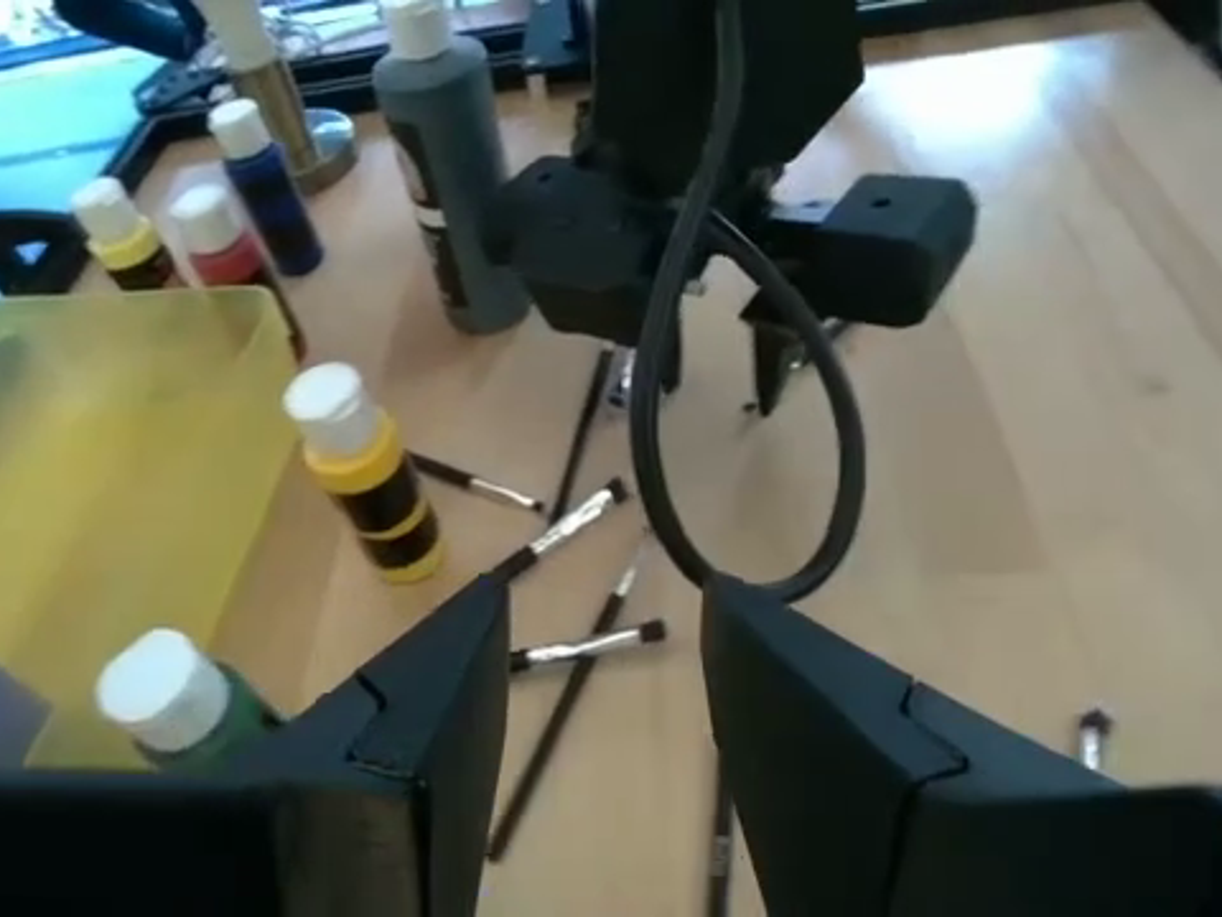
To group a napkin with the yellow-and-black small bottle at (357, 462), which side of the photo, right or left, should it be placed on? Return JSON.

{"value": "left"}

Spin the picture a full turn in its own plane. Which side of the yellow-and-black small bottle at (357, 462) is the white cap at (159, 689) on then, left or right? Return JSON.

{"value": "left"}

Which side of the pink bottle at (227, 258) do I nudge, right or left, so it ends up farther from the middle of the image? Return JSON.

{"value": "right"}

Sorting the image centre and the white cap at (159, 689) by x descending, which comes first, the centre or the object? Return JSON.

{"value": "the centre"}

